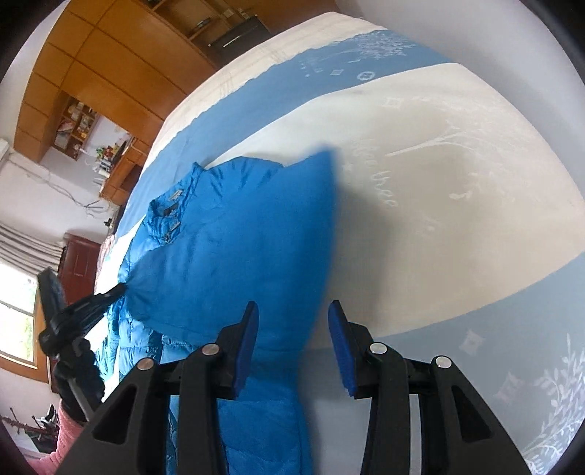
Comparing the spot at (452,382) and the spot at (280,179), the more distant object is the spot at (280,179).
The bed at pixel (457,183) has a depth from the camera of 15.9 centimetres.
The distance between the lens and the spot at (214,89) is 62.0 centimetres.
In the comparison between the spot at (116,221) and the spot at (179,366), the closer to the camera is the spot at (179,366).
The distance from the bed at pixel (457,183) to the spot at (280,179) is 17.5 centimetres.
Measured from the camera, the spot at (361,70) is 27.9 centimetres away.
